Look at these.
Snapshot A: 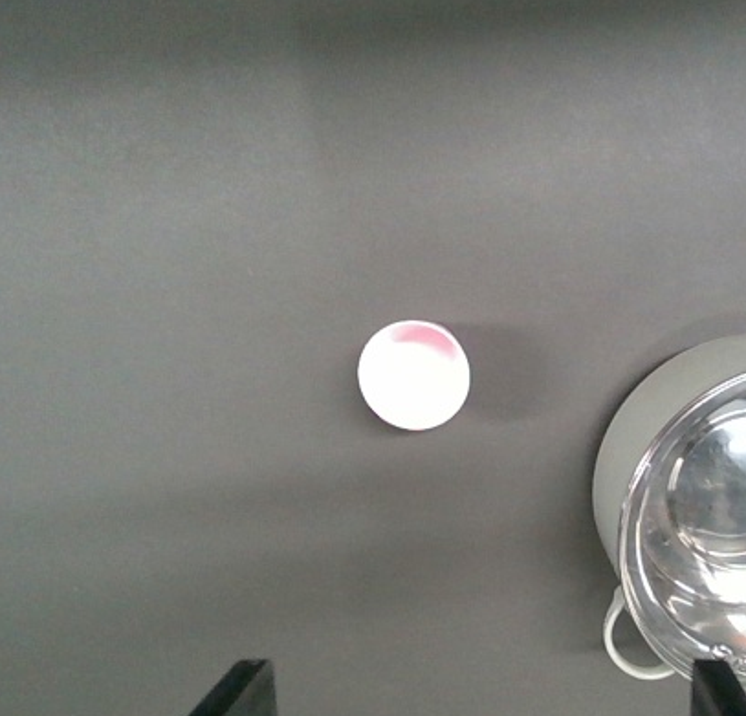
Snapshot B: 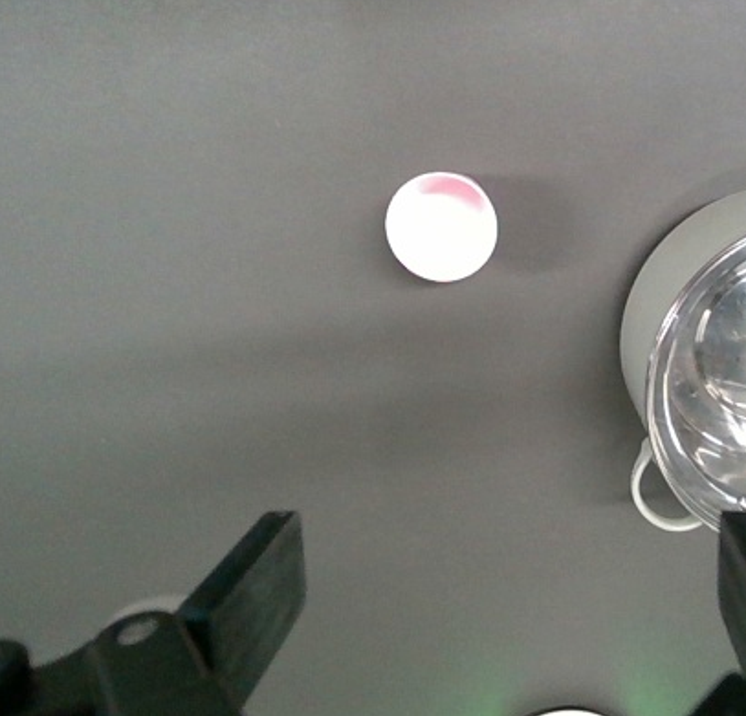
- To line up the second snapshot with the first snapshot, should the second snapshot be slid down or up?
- Down
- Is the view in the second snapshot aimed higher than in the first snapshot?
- No
